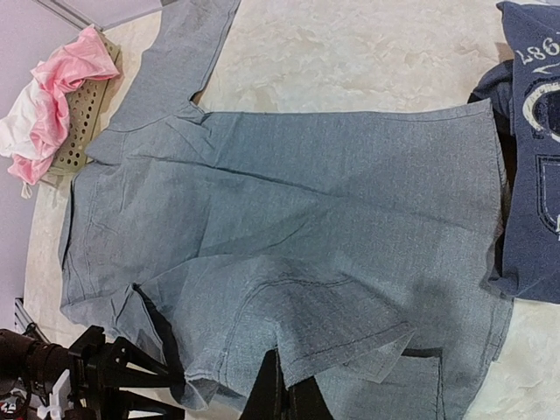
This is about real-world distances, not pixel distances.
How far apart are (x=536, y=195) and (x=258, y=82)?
30.9cm

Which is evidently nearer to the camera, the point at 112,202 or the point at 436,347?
the point at 436,347

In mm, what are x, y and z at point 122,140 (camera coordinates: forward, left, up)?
(410, 247, 106)

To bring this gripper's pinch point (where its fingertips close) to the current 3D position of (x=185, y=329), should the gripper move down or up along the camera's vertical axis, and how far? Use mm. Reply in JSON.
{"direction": "down", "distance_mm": 61}

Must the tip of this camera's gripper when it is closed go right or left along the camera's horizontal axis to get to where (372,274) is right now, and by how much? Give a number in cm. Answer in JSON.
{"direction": "right", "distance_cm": 8.0}

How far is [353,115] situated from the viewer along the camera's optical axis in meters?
0.286

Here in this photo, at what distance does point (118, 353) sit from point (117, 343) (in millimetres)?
10

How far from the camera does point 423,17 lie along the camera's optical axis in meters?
0.273

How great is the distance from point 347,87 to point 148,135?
275mm

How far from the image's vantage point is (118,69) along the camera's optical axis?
0.472m

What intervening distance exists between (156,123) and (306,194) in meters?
0.248

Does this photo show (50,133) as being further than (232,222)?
Yes

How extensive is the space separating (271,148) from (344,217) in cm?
11.0

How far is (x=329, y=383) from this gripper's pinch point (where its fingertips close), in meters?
0.195

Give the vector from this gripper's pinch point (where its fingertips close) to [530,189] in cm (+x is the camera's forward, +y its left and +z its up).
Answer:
(5.2, -15.8, 6.5)

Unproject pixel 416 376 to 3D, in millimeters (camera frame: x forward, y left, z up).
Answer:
(220, -122, -151)

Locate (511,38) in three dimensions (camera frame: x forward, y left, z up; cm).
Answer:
(16.4, -18.6, 13.8)

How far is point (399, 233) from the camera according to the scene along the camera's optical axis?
0.823ft

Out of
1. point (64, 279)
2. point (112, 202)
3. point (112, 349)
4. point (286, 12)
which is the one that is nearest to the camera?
point (112, 349)

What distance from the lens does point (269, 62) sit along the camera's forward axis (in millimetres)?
338

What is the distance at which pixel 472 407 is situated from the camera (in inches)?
7.81

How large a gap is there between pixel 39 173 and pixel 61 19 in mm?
464

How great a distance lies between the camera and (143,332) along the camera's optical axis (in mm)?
283

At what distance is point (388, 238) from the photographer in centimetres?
25.4

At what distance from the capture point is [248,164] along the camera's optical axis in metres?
0.321

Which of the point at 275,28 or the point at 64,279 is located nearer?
the point at 275,28

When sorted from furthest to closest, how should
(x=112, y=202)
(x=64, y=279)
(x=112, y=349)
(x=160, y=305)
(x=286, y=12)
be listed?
(x=64, y=279) → (x=112, y=202) → (x=286, y=12) → (x=160, y=305) → (x=112, y=349)
